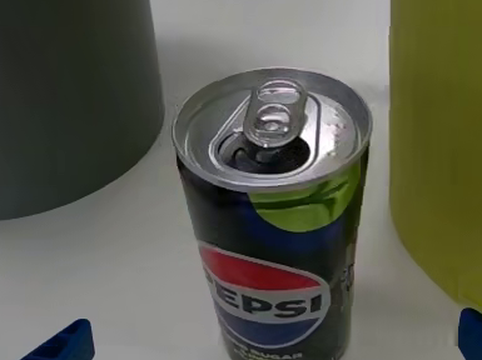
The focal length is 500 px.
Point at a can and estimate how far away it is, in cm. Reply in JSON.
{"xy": [274, 224], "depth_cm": 11.9}
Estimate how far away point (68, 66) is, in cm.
22.1
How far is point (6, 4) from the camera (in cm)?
18.9
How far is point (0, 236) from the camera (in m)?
0.246
